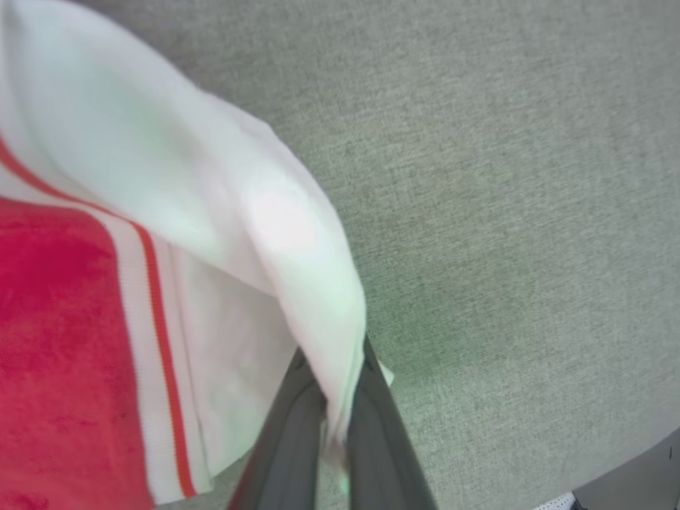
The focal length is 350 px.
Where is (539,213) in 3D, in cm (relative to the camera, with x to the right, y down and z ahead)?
(7.1, -1.5, 12.6)

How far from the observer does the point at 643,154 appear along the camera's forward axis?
13.5 cm

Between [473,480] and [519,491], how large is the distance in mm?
21

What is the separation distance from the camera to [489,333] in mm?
125

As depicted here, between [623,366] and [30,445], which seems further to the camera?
[623,366]

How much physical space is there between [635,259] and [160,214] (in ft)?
0.56

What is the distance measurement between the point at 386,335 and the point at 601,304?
0.285 feet

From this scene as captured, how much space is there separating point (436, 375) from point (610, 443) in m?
0.08

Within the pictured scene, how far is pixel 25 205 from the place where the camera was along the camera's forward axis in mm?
90

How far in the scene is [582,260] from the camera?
0.13 meters

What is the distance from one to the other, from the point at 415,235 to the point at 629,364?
105 mm

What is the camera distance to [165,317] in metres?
0.10

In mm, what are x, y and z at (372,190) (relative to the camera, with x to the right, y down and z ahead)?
(10, -21, 112)

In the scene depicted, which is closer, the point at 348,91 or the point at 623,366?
the point at 348,91

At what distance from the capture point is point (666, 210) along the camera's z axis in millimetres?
139

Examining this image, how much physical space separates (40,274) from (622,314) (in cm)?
20.0

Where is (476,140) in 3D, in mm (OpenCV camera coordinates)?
(46, -39, 119)

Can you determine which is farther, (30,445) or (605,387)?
(605,387)

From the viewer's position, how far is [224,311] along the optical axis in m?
0.10

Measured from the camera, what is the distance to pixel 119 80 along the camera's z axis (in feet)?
0.29

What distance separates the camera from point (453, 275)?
120mm
